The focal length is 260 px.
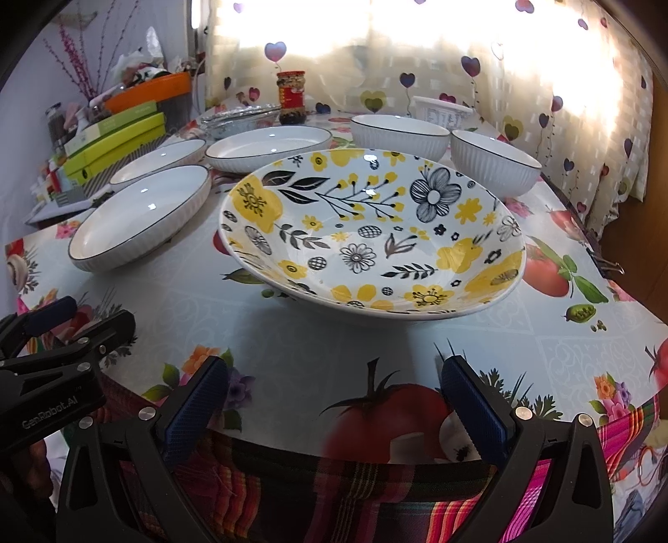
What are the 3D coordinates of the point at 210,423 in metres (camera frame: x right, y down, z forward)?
(-0.056, 0.063, 0.095)

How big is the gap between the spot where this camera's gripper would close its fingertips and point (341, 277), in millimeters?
45

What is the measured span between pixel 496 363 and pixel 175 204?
0.31 meters

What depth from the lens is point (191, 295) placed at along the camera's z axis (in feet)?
0.49

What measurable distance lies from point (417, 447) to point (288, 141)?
1.355 feet

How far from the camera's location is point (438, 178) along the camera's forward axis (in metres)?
0.18

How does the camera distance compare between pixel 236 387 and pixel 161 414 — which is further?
pixel 236 387

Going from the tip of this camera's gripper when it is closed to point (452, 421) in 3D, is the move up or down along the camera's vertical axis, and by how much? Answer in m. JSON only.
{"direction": "down", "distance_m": 0.025}

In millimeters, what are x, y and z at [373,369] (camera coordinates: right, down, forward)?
(19, 41, 117)

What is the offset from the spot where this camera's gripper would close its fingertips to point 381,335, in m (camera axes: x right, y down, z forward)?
(0.024, -0.010, 0.002)

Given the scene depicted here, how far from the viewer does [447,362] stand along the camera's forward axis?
103mm

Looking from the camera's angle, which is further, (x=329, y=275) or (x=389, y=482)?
(x=329, y=275)

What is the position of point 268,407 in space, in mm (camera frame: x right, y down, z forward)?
(-29, 55, 103)

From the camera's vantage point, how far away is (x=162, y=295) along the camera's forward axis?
15.0cm

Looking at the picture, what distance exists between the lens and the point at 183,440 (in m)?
0.06

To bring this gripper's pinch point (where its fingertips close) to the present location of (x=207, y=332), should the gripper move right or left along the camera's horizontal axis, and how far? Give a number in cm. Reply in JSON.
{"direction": "left", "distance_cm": 7.2}

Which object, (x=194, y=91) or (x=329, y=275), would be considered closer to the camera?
(x=329, y=275)

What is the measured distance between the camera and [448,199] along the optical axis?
0.578 feet

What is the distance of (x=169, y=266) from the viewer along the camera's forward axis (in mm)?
171

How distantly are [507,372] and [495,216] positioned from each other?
3.83 inches

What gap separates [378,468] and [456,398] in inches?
1.69

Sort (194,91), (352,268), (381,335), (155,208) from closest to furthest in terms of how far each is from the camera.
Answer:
(381,335), (352,268), (155,208), (194,91)

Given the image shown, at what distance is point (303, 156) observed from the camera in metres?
0.19

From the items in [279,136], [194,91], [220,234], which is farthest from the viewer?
[194,91]

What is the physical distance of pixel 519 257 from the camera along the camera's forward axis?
102mm

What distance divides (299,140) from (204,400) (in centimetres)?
38.4

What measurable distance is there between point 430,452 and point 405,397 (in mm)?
29
